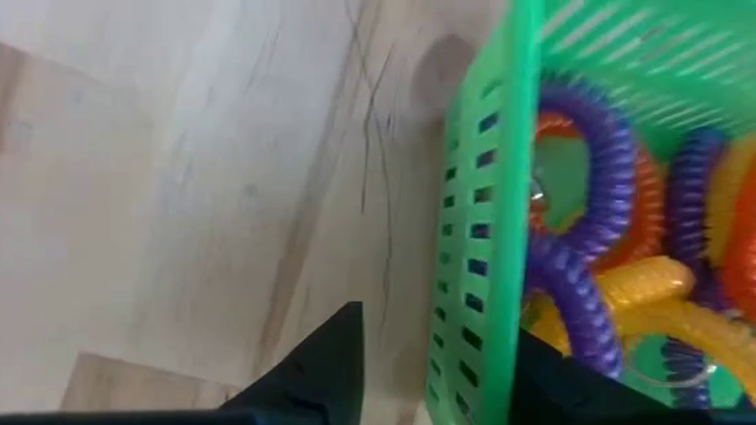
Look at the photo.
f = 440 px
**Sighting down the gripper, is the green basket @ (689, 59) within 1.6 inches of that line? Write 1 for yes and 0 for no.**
0

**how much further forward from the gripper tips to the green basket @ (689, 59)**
18 millimetres

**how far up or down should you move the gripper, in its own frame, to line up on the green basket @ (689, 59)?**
up 60 millimetres

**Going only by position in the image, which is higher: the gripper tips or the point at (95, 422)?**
the gripper tips

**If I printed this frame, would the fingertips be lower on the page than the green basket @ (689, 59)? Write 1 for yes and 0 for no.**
1

